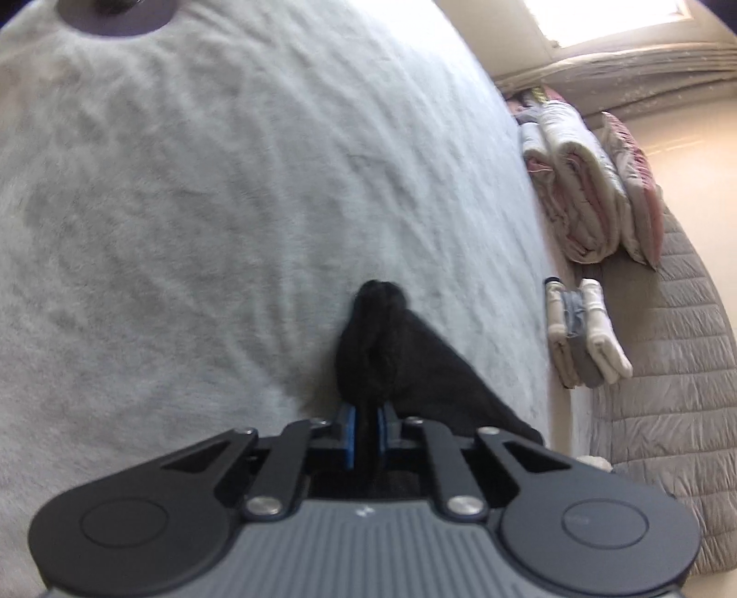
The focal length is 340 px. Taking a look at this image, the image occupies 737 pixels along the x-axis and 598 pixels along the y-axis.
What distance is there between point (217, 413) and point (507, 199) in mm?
639

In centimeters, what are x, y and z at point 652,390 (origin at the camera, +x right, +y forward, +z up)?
(94.1, 81.1, -21.7)

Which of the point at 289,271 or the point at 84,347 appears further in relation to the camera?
the point at 289,271

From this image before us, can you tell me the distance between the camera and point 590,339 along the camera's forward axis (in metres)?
0.542

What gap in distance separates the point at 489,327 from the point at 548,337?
33.6 centimetres

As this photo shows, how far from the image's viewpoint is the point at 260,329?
0.143 metres

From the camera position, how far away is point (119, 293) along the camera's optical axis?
0.323 ft

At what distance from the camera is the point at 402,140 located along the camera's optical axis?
293 millimetres

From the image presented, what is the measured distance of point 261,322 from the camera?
144 millimetres

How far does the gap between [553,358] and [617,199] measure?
79.0 cm

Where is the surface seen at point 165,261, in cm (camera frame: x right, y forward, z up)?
(-7.5, 11.4, 2.4)

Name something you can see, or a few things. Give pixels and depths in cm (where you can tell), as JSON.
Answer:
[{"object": "pale bedspread", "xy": [207, 206], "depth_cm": 13.1}, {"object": "quilted grey cover", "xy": [667, 391]}, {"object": "black garment", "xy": [396, 362]}, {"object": "dark disc", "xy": [117, 16]}]

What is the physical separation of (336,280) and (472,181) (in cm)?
35.3

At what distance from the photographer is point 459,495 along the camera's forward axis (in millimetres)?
61

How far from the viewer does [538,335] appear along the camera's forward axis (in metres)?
0.553

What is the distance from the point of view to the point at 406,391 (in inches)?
7.42

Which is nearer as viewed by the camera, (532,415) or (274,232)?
(274,232)

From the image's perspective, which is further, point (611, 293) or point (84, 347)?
point (611, 293)
